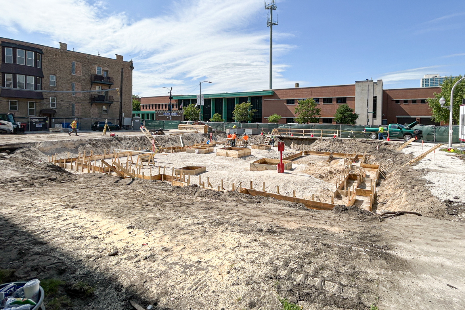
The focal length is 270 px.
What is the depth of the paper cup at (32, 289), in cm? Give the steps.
Edges: (31, 279), (31, 298)
Real size ≈ 14.3 cm
Apparent size = 298 − 279 = 19 px
Depth = focal length × real size / apparent size = 270 × 14.3 / 19 = 203.2 cm
